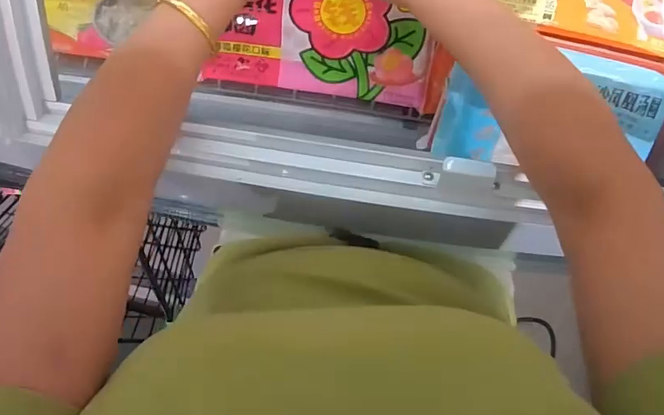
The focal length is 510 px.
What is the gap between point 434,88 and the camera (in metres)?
0.54

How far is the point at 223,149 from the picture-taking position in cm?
35.4

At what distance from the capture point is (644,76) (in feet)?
1.35

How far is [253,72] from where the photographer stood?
55.1 centimetres

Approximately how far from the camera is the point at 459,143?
1.622 feet

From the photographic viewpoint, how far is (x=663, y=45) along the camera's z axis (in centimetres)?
41.8

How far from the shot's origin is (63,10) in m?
0.49

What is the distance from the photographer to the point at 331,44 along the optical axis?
0.52 metres

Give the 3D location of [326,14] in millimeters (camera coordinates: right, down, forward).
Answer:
(-3, -200, 499)

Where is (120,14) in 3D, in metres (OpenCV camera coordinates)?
(-0.238, -0.214, 0.503)

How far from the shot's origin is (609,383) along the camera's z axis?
0.698ft

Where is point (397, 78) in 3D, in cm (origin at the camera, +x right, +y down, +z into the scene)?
(7.3, -13.9, 53.5)
